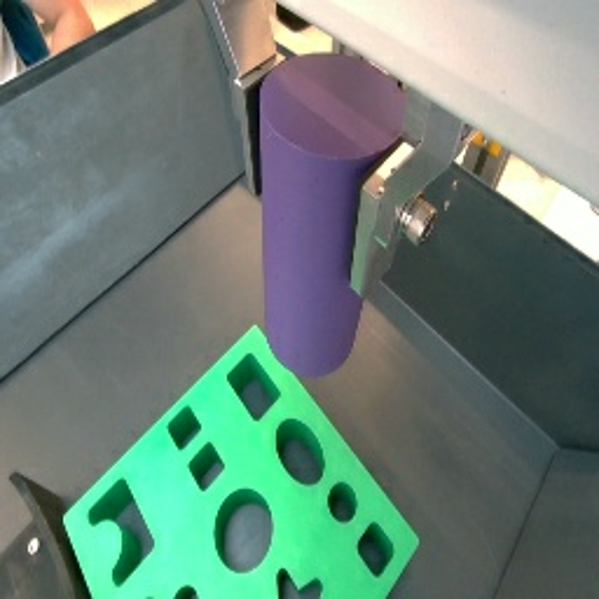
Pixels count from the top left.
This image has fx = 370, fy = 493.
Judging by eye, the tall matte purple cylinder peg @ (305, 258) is 13.6 cm from the camera.
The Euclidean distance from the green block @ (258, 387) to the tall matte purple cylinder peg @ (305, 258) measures 31.3 cm.
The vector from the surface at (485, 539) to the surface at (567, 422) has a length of 12.8 cm.
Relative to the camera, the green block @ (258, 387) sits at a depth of 43.2 cm.
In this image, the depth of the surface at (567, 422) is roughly 37.9 cm.
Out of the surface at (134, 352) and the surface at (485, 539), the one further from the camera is the surface at (134, 352).
